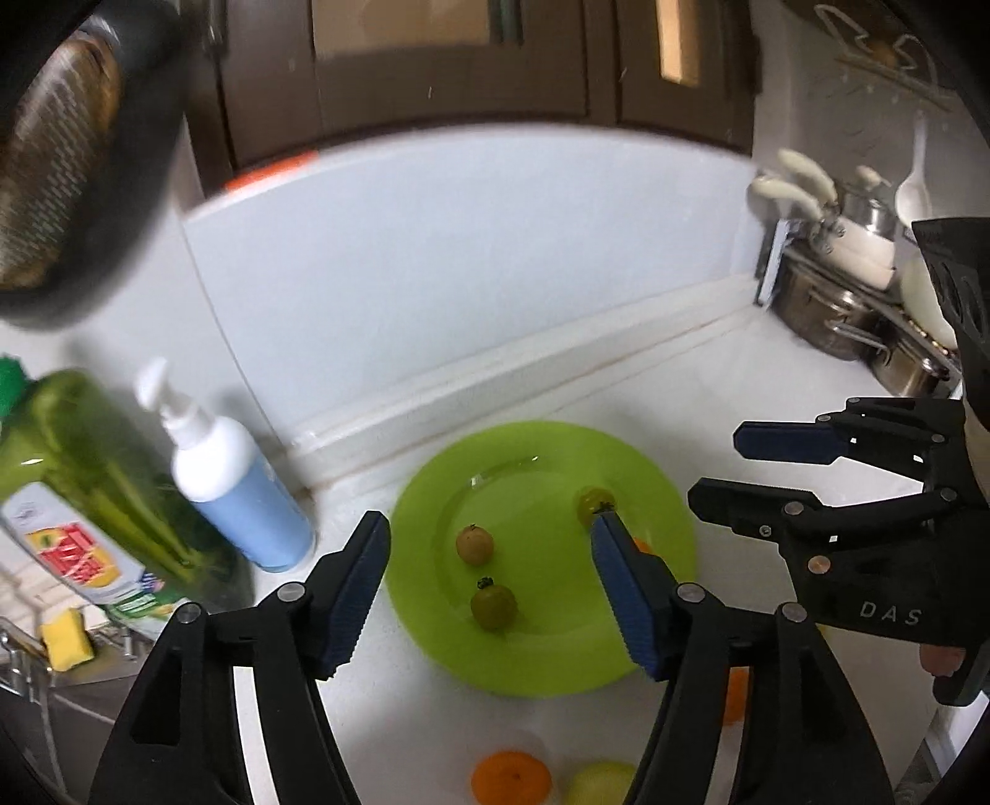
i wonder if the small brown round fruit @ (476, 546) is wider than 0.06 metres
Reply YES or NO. NO
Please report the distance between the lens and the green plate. Close to 0.303 metres.
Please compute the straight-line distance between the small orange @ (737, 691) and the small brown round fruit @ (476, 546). Straight line: 0.197 metres.
